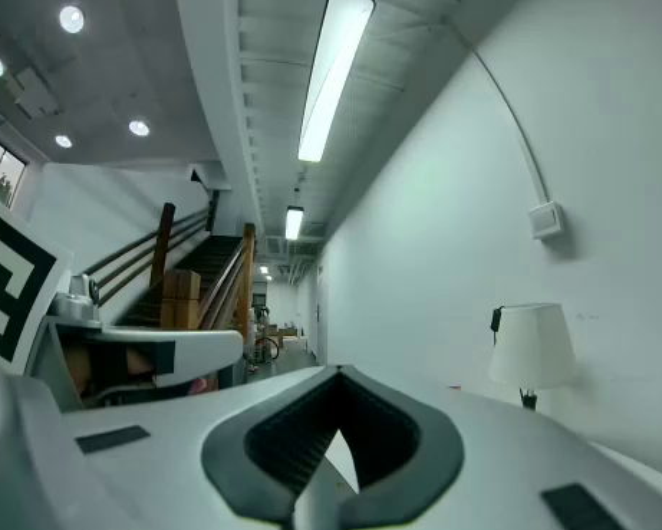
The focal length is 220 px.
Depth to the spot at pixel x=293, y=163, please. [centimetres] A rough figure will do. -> Its depth is about 216 centimetres.
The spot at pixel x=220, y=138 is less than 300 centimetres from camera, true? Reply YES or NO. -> YES
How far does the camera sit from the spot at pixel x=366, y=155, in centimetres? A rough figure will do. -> The depth is 194 centimetres.
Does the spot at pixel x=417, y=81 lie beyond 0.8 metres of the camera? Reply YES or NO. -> YES
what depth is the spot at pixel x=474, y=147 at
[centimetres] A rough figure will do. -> About 71 centimetres from the camera.
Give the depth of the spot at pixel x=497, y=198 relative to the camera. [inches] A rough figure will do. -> About 25 inches.
